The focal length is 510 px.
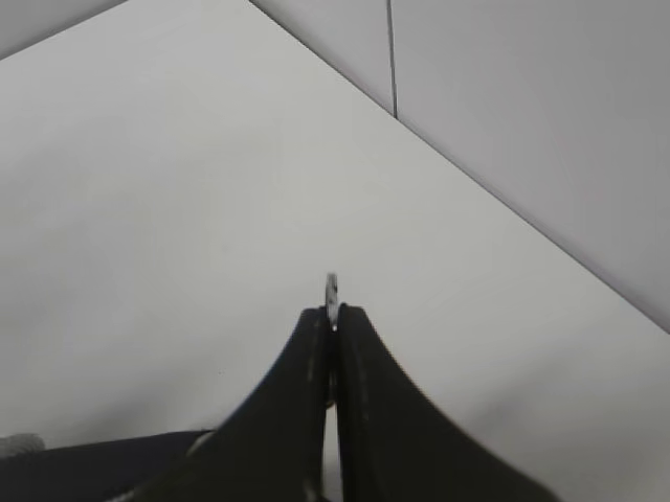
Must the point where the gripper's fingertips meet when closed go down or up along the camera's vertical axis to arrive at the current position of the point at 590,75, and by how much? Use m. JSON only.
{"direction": "up", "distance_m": 0.108}

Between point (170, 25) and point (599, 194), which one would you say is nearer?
point (599, 194)

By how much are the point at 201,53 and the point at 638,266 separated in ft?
1.574

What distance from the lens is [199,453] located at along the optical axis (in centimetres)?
6.6

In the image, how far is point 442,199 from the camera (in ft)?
1.315

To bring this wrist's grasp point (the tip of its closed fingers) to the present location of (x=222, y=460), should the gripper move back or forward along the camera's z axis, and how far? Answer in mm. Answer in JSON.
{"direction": "back", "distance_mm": 57}

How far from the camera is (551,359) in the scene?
0.313 meters

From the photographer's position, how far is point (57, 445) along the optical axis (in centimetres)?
33.3

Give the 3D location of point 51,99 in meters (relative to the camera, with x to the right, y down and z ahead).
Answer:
(-0.315, -0.146, 0.571)

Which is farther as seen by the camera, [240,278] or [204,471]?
[240,278]

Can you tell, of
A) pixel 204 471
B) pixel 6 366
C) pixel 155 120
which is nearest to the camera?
pixel 204 471

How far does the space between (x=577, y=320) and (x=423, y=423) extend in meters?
0.289

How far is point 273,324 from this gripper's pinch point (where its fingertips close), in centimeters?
24.5

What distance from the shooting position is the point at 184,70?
56.4cm

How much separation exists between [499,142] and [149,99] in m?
0.367

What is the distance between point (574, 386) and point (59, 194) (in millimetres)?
449

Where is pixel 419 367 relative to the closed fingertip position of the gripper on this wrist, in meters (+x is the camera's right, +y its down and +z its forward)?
(0.052, 0.060, 0.202)

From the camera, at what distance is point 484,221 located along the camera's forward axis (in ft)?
1.251

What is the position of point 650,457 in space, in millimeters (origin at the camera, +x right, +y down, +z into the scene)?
(166, 120, 273)

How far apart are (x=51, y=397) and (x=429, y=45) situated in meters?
0.366

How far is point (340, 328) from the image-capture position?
103 millimetres

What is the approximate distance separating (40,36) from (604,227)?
690mm

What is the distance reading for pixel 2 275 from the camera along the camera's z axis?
42.8 cm

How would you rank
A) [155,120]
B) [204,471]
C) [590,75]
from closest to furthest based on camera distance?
[204,471], [590,75], [155,120]

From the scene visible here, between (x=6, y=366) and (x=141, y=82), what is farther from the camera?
(x=141, y=82)

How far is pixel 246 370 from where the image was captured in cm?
34.1

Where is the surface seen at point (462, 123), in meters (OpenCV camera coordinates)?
(0.096, -0.083, 0.395)
